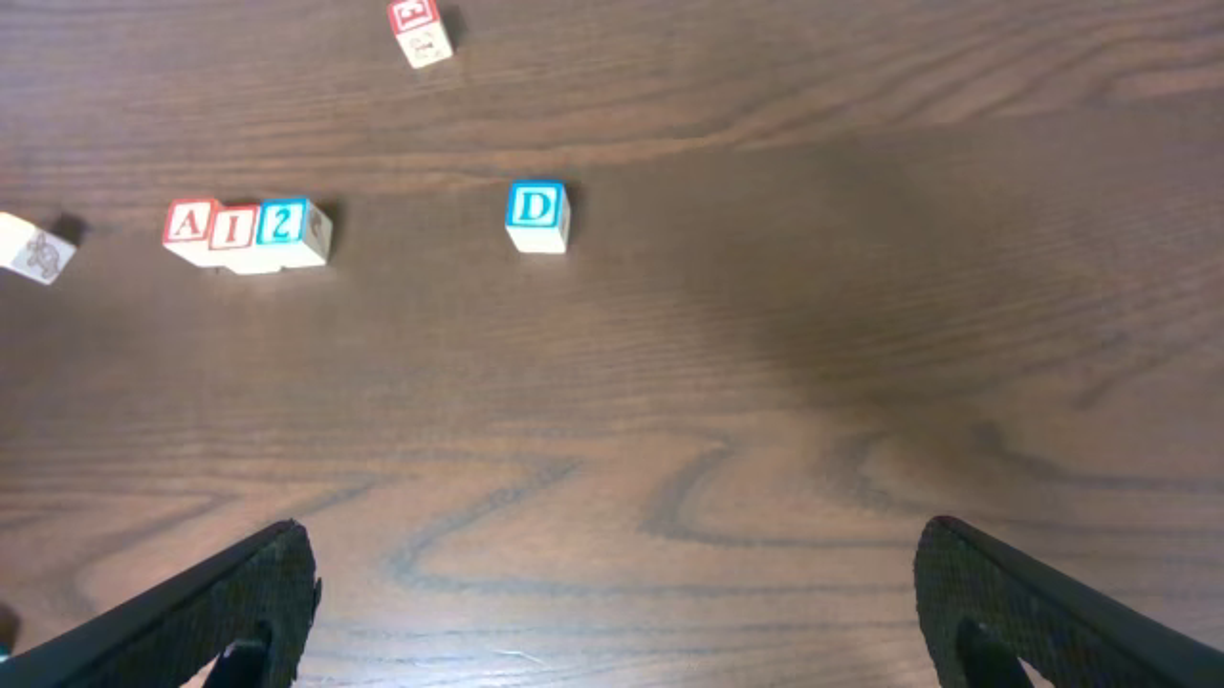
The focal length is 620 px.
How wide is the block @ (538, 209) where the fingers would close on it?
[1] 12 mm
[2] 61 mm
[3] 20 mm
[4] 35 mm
[4]
